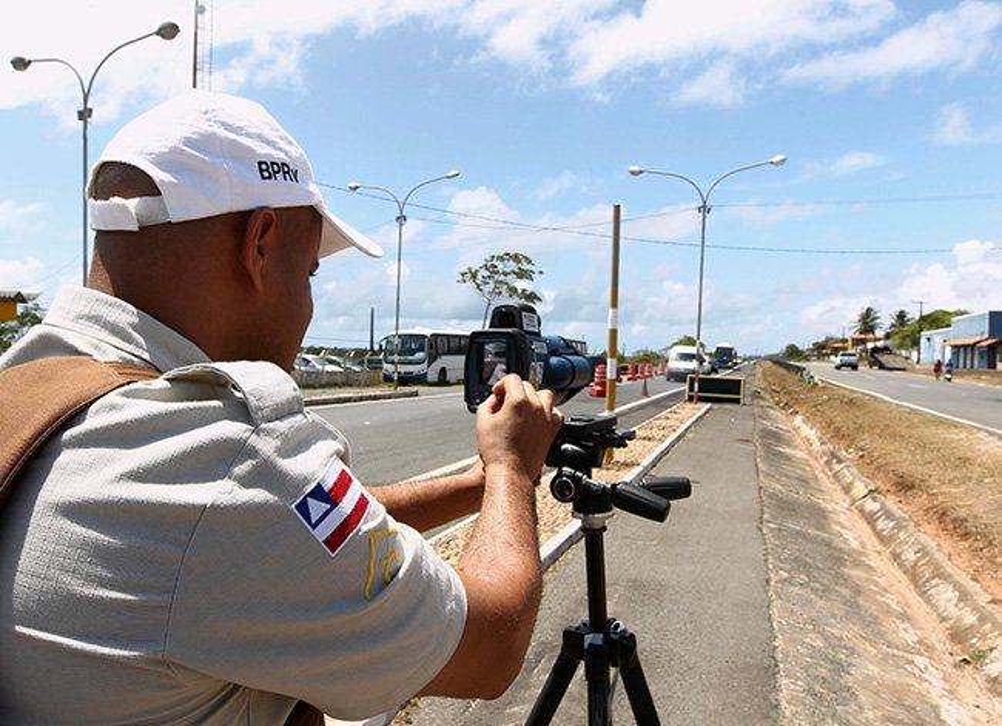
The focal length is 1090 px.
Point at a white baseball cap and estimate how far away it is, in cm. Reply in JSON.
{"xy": [215, 168], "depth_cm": 93.3}
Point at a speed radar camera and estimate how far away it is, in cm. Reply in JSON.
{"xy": [521, 356], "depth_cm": 127.9}
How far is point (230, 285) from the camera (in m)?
0.943
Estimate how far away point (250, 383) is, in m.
0.838
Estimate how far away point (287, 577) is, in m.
0.808
